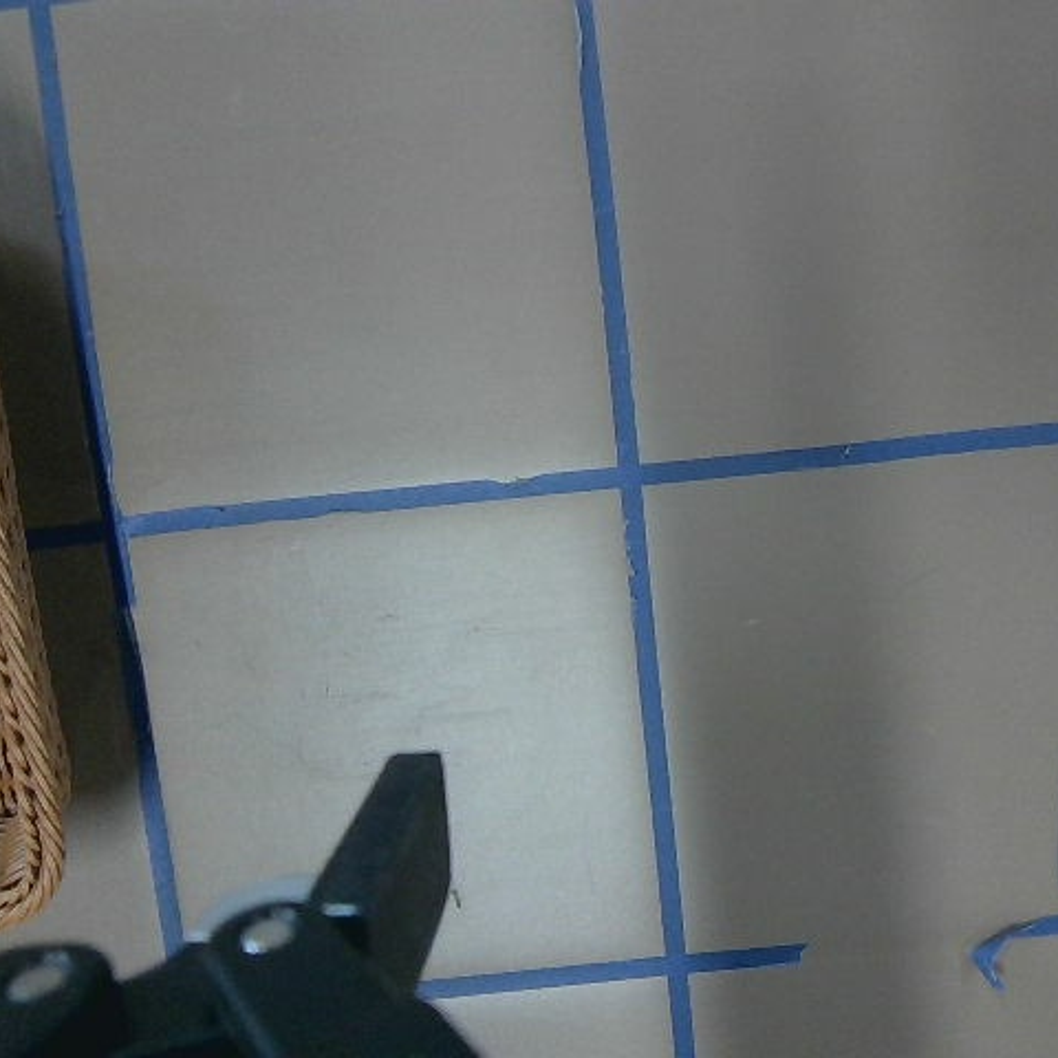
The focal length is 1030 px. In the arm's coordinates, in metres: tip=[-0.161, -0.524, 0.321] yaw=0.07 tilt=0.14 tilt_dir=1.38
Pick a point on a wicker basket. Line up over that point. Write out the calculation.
Wicker basket: at (12, 759)
Going straight down, the gripper lands at: (696, 560)
Offset right in the image ≈ -0.288 m
Offset up in the image ≈ -0.073 m
Image right, in the arm's axes = (cos(yaw), sin(yaw)) = (cos(0.07), sin(0.07)) = (0.998, 0.070)
Image up, in the arm's axes = (-sin(yaw), cos(yaw)) = (-0.070, 0.998)
Move = offset right * image right + offset up * image up = -0.288 * (0.998, 0.070) + (-0.073) * (-0.070, 0.998) = (-0.282, -0.093) m
Goal = tip + move = (-0.161, -0.524) + (-0.282, -0.093) = (-0.443, -0.617) m
Distance to move = sqrt((-0.282)^2 + (-0.093)^2) = 0.297 m
Already lined up (within 0.02 m)? 0.297 >= 0.02, so no
